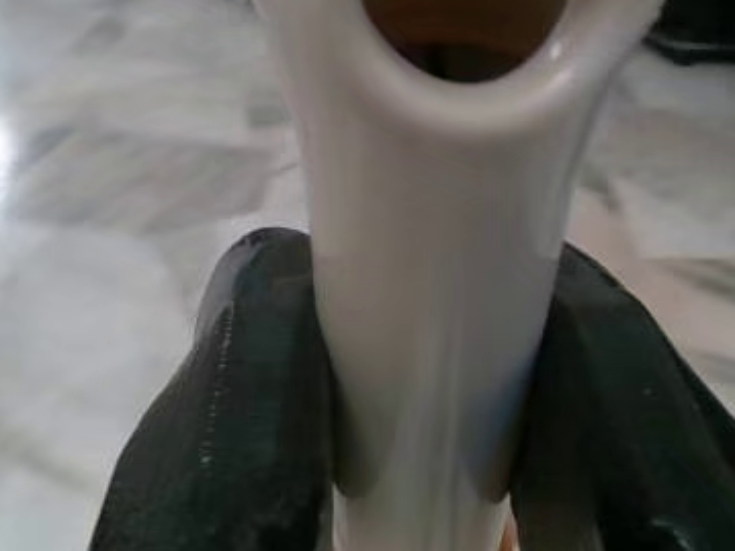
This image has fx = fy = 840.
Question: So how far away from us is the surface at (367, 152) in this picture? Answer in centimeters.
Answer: The camera sees the surface at (367, 152) at a depth of 5.9 cm.

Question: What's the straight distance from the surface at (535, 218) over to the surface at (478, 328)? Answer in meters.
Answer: The segment joining the surface at (535, 218) and the surface at (478, 328) has a length of 0.011 m.

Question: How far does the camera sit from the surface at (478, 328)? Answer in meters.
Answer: The camera sees the surface at (478, 328) at a depth of 0.069 m.

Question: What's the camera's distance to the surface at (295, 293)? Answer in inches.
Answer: The distance between the lens and the surface at (295, 293) is 3.0 in.

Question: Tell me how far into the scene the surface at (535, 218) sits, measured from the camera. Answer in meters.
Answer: The z-distance from the camera to the surface at (535, 218) is 0.064 m.

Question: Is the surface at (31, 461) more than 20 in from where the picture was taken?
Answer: Yes.

